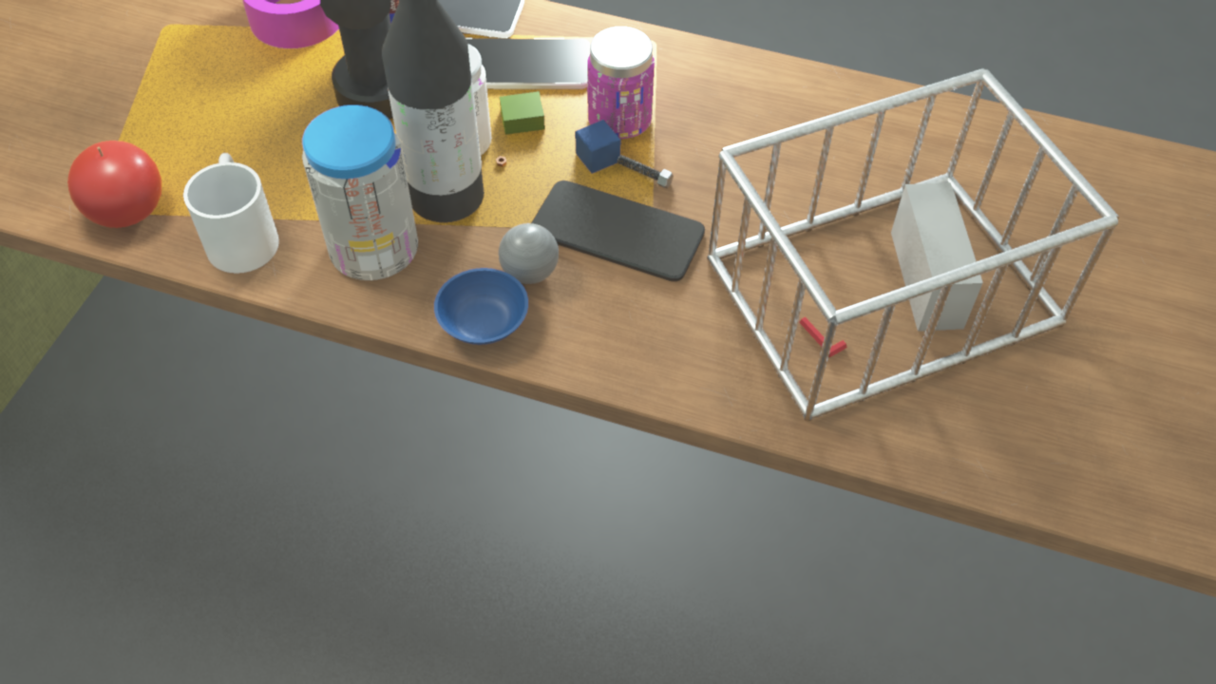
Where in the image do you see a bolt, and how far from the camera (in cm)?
[647, 171], 121.7 cm

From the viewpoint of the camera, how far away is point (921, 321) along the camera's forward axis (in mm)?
1104

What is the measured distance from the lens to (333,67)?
1.272 metres

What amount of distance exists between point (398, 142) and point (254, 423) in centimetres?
83.5

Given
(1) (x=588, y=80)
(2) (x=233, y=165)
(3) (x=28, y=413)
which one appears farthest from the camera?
(3) (x=28, y=413)

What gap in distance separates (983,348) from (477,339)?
45.9 centimetres

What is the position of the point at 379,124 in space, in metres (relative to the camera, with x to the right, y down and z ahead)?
(-0.199, -0.189, 1.052)

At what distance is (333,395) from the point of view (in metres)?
1.801

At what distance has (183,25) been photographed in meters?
1.359

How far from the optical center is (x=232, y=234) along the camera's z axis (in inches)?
43.53

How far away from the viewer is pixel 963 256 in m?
1.079

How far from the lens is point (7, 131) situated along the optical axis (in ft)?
4.128

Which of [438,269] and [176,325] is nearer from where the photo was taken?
[438,269]

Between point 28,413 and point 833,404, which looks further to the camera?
point 28,413

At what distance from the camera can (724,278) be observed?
3.725 feet

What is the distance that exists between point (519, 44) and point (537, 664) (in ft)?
2.563

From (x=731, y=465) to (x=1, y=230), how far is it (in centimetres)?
99.4

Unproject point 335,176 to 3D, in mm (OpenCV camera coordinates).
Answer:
(-233, -142, 1029)

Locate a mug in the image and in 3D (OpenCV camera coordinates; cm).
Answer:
[239, 230], at (-33.8, -10.2, 110.6)
